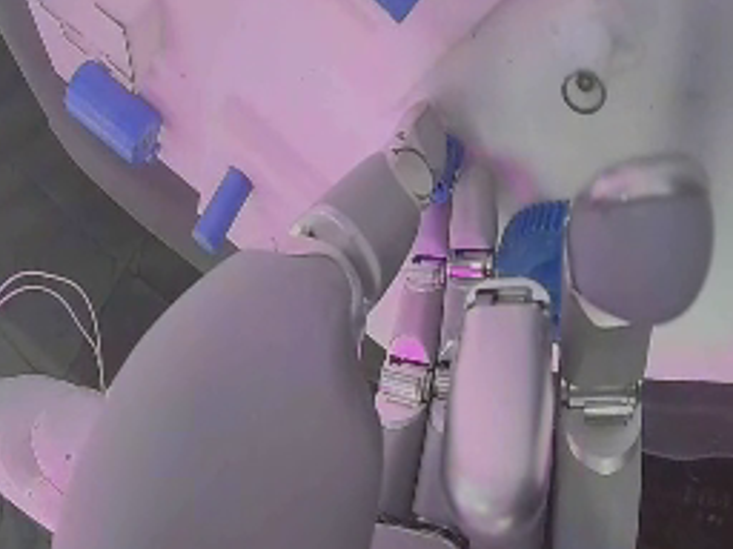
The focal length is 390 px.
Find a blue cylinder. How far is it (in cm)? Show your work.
Position in the image: (104, 107)
Edges: (95, 136), (133, 92)
Apparent size = sqrt((133 - 95)**2 + (136 - 92)**2) = 58 px
Actual size ~ 3.2 cm
Distance from the camera = focal length * actual size / apparent size = 390 * 3.2 / 58 = 21.5 cm
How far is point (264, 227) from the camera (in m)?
0.256
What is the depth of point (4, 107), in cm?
86.3
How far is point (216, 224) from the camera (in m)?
0.190
